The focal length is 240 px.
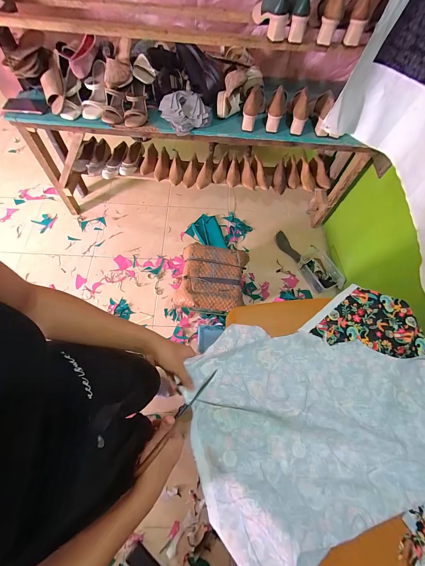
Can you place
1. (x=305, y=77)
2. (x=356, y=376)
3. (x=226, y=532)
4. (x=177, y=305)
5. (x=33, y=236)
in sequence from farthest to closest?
(x=33, y=236) → (x=305, y=77) → (x=177, y=305) → (x=356, y=376) → (x=226, y=532)

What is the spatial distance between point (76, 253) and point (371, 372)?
1.53 metres

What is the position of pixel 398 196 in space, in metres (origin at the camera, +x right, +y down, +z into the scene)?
(0.849, -0.396, 1.092)

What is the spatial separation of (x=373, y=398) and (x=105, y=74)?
1.40 m

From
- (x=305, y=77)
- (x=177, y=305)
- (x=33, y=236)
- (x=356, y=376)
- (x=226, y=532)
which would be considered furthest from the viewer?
(x=33, y=236)

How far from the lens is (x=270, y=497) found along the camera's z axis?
0.42m

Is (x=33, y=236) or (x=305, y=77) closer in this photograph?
(x=305, y=77)

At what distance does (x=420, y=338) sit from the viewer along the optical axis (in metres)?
0.58

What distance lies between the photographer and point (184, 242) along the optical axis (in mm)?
1496

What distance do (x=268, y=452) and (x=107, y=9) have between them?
1.55m

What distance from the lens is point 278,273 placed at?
57.70 inches

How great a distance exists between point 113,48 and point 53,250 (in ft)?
3.46

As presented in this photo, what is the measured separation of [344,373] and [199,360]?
1.074 ft

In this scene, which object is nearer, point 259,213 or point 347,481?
point 347,481

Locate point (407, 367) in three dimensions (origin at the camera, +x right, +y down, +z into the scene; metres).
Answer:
(0.439, 0.190, 0.540)

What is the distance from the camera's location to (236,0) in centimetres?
110.4

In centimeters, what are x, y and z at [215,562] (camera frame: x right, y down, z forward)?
(1.3, 106.8, 91.3)

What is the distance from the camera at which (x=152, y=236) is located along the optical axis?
1499 mm

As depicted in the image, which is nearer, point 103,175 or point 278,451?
point 278,451

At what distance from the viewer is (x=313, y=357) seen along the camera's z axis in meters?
0.54

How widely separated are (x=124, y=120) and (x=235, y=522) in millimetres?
1293

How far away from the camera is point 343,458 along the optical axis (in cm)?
45.7

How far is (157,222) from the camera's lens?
1.54m
